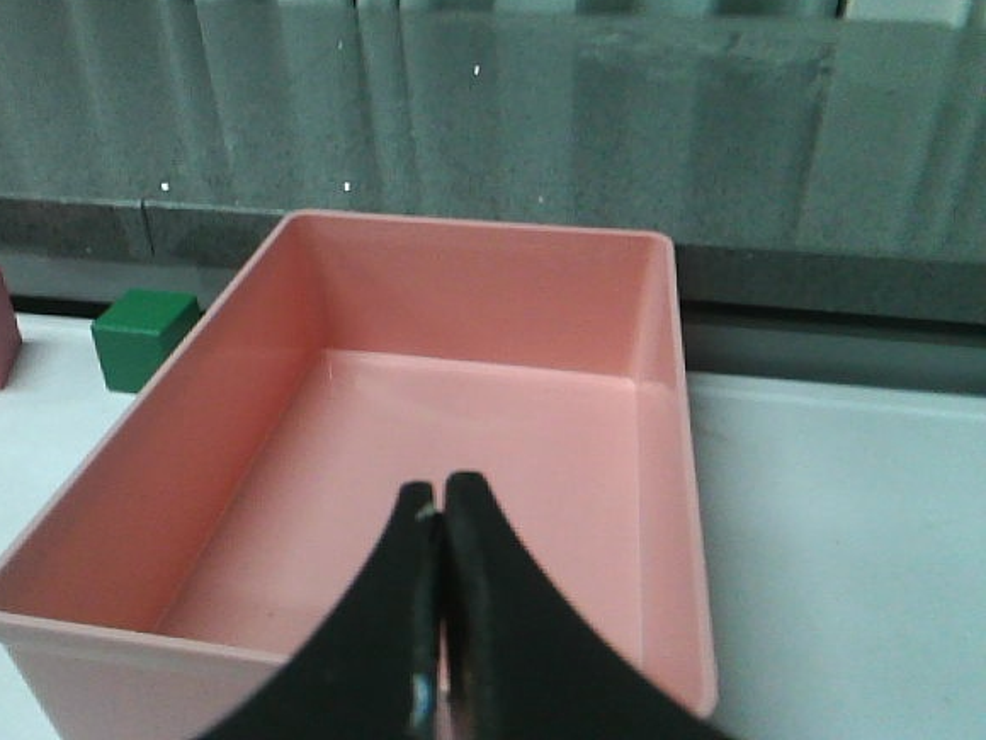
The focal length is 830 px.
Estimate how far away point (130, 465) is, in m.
0.364
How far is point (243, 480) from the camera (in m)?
0.470
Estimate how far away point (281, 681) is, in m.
0.069
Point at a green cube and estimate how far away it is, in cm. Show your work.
Pixel: (138, 332)
Edge pixels: (102, 373), (170, 293)
Apparent size = √((170 - 102)² + (373 - 293)²) = 105 px
True size ≈ 6.7 cm
Distance = focal length · true size / apparent size = 830 · 6.7 / 105 = 53.0 cm
